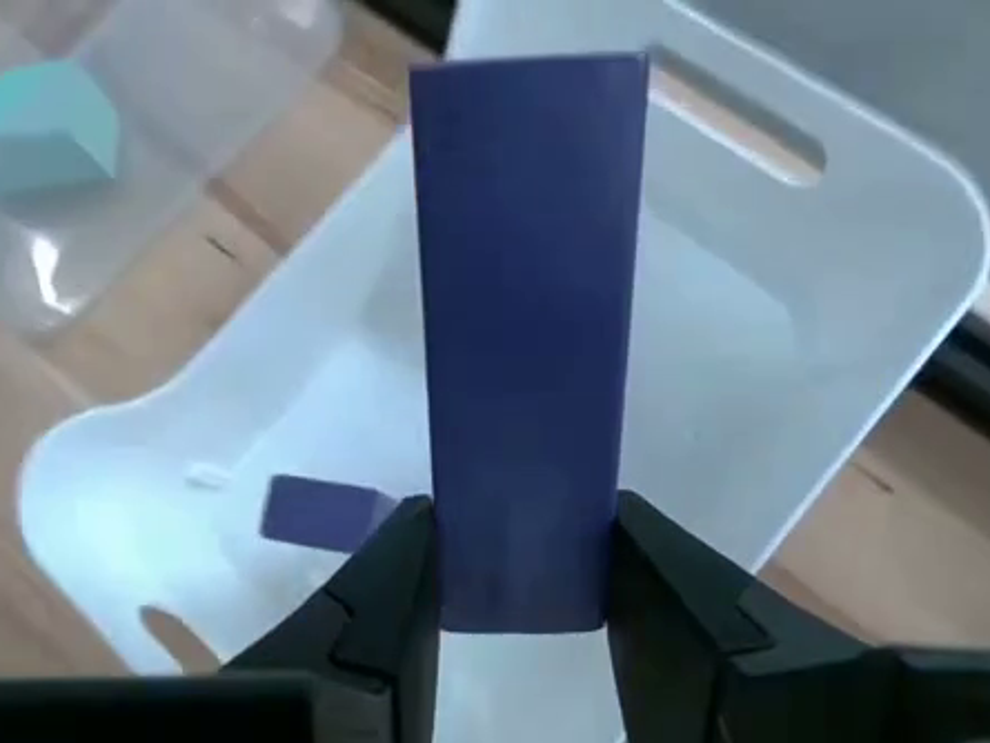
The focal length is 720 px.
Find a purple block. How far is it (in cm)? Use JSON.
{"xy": [528, 123], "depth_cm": 7.3}
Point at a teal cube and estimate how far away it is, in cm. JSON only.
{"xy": [18, 130], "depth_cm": 19.4}
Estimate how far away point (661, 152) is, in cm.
21.5
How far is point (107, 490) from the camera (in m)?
0.18
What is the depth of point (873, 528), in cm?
21.3
